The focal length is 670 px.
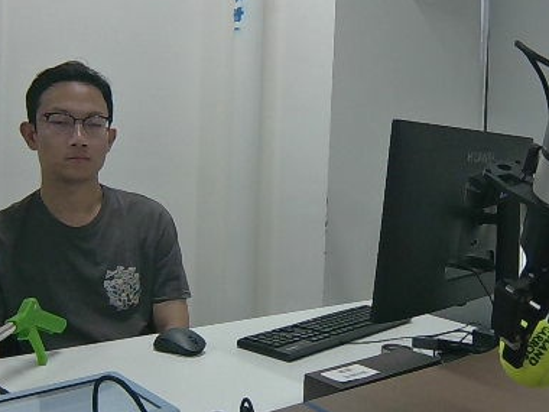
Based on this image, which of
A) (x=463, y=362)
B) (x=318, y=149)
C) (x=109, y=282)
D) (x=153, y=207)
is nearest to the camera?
(x=463, y=362)

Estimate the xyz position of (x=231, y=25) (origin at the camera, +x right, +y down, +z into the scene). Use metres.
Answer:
(-0.176, -0.750, 2.787)

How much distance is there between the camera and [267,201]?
2.63 metres

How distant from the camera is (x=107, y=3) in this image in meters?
2.56

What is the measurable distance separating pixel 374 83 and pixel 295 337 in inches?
55.73

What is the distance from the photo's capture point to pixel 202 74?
2.80 metres

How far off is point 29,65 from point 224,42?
31.35 inches

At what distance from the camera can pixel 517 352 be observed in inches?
24.91

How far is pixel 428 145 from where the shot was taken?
1.05 meters

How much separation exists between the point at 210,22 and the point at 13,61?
0.80 meters

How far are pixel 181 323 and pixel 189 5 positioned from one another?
1.60m

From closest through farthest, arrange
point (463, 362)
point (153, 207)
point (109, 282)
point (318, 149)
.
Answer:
point (463, 362) → point (109, 282) → point (153, 207) → point (318, 149)

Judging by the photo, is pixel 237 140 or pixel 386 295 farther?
pixel 237 140

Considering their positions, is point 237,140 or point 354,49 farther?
point 237,140

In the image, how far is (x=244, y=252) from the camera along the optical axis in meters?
2.67

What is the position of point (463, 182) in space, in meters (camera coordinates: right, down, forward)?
(0.326, -0.040, 1.136)

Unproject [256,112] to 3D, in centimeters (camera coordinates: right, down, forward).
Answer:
(-7.0, -36.8, 263.1)

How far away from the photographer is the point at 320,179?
242.7 centimetres

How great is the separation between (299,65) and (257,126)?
0.988 ft

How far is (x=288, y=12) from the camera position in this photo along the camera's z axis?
253.7 cm

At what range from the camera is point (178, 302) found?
5.266ft

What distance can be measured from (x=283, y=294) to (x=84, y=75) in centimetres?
132.0

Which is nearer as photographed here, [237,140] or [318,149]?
[318,149]
